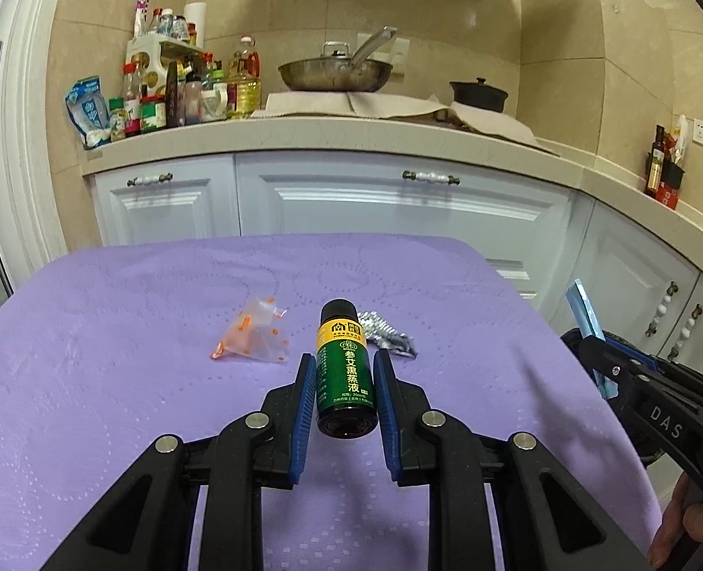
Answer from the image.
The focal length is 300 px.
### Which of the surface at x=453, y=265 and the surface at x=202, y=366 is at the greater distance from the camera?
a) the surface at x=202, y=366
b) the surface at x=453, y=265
b) the surface at x=453, y=265

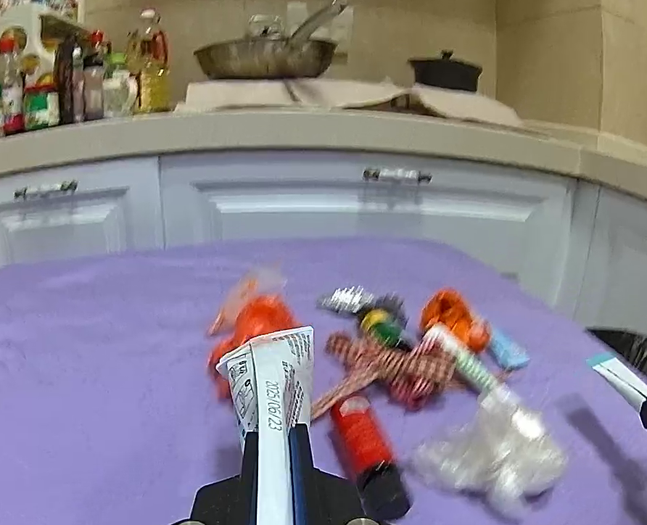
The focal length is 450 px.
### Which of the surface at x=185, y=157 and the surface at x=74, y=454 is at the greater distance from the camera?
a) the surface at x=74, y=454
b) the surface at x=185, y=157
b) the surface at x=185, y=157

